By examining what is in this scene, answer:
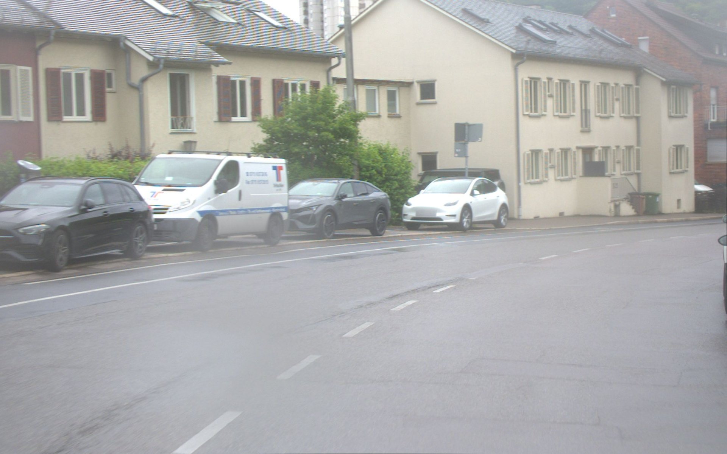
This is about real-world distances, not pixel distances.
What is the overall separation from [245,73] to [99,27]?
686 centimetres

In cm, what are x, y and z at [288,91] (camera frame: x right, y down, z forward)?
(-249, -444, 4426)

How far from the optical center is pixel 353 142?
38.6 meters

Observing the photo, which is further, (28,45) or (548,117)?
(548,117)

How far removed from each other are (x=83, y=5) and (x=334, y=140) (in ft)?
27.3

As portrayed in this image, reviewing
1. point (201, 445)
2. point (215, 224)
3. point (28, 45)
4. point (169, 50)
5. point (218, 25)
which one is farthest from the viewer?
point (218, 25)

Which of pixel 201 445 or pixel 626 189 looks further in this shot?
pixel 626 189

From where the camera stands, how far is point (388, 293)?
18444 mm

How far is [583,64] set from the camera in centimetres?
5468

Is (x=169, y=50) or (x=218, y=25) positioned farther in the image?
(x=218, y=25)

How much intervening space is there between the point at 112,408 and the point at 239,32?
113ft

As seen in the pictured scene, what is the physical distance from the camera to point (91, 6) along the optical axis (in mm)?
37943

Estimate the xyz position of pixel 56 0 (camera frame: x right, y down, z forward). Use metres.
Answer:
(-8.78, -6.35, 37.35)

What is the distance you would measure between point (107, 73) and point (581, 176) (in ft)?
80.1

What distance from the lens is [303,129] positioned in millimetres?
36519

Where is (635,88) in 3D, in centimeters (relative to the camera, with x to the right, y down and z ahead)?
(1261, -612, 5973)

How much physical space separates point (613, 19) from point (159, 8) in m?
38.4

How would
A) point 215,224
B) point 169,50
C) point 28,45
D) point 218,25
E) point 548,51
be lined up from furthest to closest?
1. point 548,51
2. point 218,25
3. point 169,50
4. point 28,45
5. point 215,224

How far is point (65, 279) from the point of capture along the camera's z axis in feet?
65.7

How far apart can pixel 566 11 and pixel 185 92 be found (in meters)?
30.1

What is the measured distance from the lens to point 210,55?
38.6 meters

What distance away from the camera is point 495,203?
39700 millimetres

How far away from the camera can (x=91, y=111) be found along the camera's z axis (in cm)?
3680
